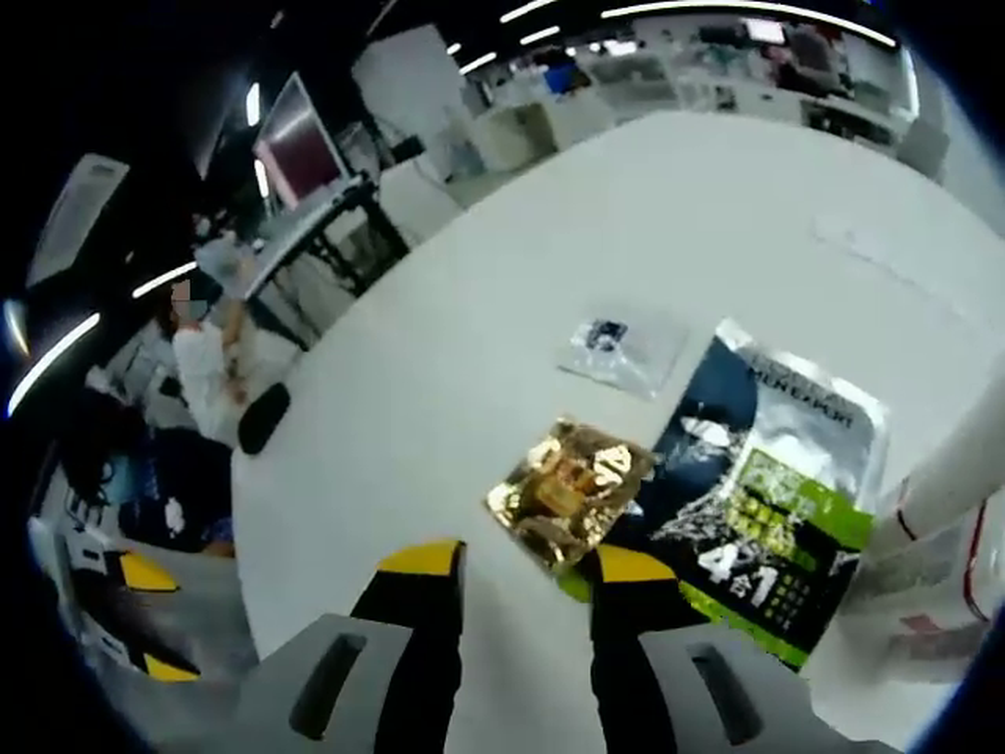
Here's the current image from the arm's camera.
**With the gripper opened to 20 centimetres, will the gold sachet fit between the fingers? Write 1 for yes and 0 for no.**
1

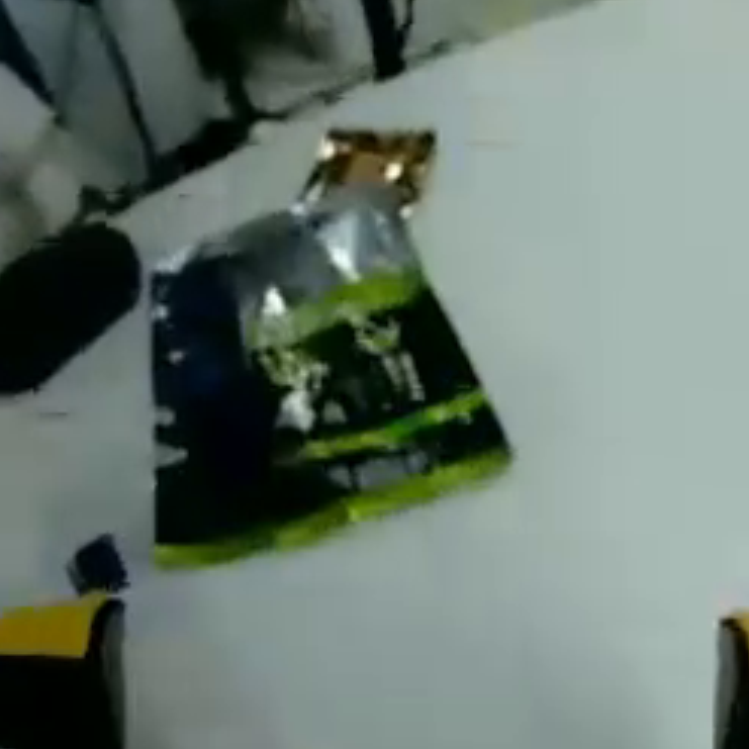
**With the gripper opened to 20 centimetres, will the green packet fit between the fingers? Write 1 for yes and 0 for no.**
1

